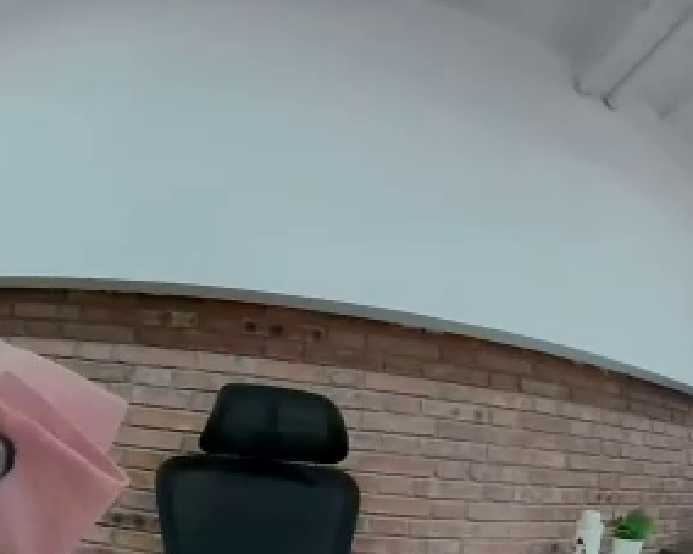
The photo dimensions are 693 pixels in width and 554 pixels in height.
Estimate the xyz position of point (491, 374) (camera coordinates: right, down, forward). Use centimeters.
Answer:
(54.9, 33.1, 137.5)

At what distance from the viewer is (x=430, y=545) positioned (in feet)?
3.446

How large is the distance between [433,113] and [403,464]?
1318mm

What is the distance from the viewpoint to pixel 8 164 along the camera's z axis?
39.71 inches

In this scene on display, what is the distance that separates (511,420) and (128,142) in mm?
1677

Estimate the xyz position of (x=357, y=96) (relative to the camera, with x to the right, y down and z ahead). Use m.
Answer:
(0.066, -0.688, 1.473)

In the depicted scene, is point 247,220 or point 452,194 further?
point 452,194

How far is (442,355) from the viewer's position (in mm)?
1340

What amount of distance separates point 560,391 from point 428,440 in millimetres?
660

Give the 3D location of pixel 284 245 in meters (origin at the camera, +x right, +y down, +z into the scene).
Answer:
(-0.185, -0.100, 1.152)

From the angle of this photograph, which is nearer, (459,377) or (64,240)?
(64,240)

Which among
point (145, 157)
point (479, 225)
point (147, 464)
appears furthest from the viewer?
point (479, 225)

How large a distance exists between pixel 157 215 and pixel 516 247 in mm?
1245

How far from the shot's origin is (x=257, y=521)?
2.667 ft

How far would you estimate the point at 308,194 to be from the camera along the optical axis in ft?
4.086

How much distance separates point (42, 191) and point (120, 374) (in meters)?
0.704

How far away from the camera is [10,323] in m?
0.950

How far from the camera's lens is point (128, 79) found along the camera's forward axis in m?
1.246

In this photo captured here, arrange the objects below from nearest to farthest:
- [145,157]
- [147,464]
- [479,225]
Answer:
[147,464]
[145,157]
[479,225]

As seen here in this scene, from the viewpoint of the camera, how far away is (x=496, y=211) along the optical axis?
1465mm

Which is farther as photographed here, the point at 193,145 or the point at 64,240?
the point at 193,145

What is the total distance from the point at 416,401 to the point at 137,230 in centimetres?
106.5

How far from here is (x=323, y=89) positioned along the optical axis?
144.1 cm
